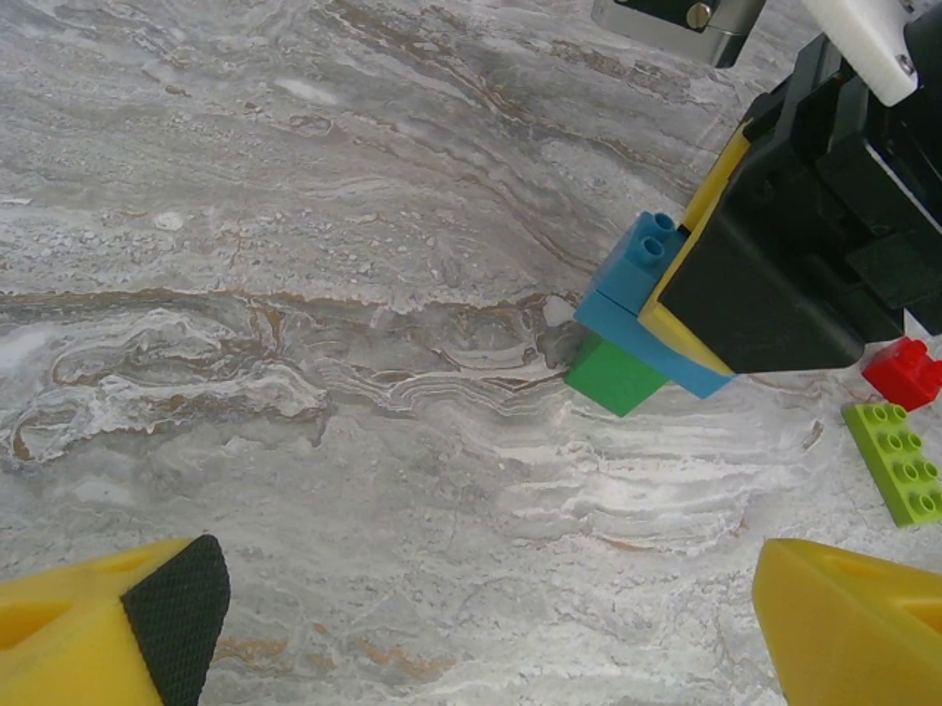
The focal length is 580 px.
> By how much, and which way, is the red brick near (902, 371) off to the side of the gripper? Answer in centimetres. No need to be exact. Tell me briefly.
For the red brick near (902, 371): 23 centimetres to the right.
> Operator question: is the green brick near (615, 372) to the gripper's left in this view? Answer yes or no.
no
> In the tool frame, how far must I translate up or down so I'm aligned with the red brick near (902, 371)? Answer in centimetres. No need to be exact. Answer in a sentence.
The TCP, moving up or down in the gripper frame to center on the red brick near (902, 371), needs to go 8 centimetres down.
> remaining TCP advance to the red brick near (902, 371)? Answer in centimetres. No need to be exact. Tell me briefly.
About 22 centimetres, forward only.
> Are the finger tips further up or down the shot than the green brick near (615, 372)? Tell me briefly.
The finger tips are further down in the shot.
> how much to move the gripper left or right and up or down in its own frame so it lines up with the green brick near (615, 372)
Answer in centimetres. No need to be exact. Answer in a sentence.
To center the green brick near (615, 372) on the tool axis, the gripper moves 6 centimetres to the right and 4 centimetres down.
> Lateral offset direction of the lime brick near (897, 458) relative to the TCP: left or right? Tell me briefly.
Right for the lime brick near (897, 458).
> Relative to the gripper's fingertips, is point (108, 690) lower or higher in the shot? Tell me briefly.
Point (108, 690) is lower in the shot.
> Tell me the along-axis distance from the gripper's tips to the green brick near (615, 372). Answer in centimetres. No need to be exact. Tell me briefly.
15 centimetres more.
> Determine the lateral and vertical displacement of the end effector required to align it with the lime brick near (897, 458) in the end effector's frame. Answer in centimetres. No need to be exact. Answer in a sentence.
In the end effector's frame, pointing the fingers straight at the lime brick near (897, 458) calls for a shift of 21 centimetres to the right and 11 centimetres down.
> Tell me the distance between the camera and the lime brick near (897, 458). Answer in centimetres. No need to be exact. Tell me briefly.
Roughly 30 centimetres from the viewpoint.
